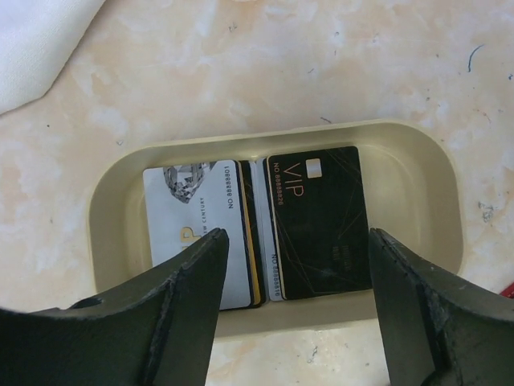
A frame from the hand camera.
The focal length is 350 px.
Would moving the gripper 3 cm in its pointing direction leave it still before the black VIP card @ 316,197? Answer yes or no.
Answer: yes
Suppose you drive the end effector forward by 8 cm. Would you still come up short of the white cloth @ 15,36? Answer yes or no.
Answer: yes
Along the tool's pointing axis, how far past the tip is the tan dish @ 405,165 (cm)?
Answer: 7.1 cm.
